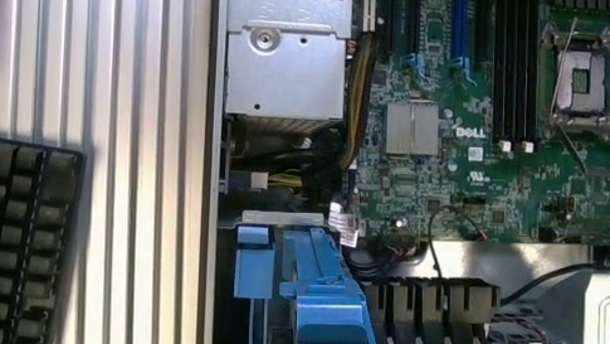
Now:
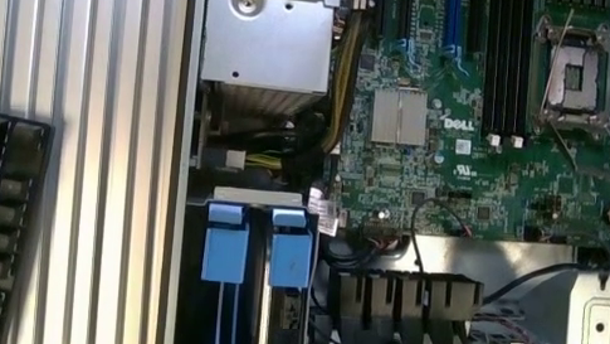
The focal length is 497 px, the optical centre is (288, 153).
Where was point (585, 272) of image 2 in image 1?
[599, 272]
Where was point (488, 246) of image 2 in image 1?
[505, 248]
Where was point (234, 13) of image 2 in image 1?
[253, 49]
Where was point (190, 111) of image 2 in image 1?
[217, 141]
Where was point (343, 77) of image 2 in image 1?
[357, 95]
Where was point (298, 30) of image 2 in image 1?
[313, 62]
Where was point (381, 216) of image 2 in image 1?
[399, 224]
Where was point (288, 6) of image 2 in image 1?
[303, 41]
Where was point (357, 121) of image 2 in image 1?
[372, 134]
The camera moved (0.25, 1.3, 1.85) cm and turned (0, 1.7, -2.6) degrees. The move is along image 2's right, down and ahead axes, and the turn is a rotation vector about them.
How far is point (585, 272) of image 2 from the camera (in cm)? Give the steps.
Match in image 1: (599, 272)
Lens distortion: small
Corrected for the turn = (599, 272) rotated by (0, -1.7, 2.6) degrees = (573, 283)
Disparity in x = 573 - 585 = -12 px
Pixels from centre = 573 - 288 = 285 px
Depth = (focal length * move right - pixels from centre * move ahead) / disparity = (497 * 0.25 - 285 * 1.85) / (-12) = (124.25 - 527.25) / (-12) = -403 / (-12) = 33.6 cm
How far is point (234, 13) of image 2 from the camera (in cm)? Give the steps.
Match in image 1: (253, 49)
Lens distortion: small
Corrected for the turn = (253, 49) rotated by (0, -1.7, 2.6) degrees = (243, 47)
Disparity in y = 47 - 13 = 34 px
Pixels from centre = 47 - 153 = -106 px
Depth = (focal length * move down - pixels from centre * move ahead) / disparity = (497 * 1.3 - (-106) * 1.85) / 34 = (646.1 - (-196.1)) / 34 = 842.2 / 34 = 24.8 cm
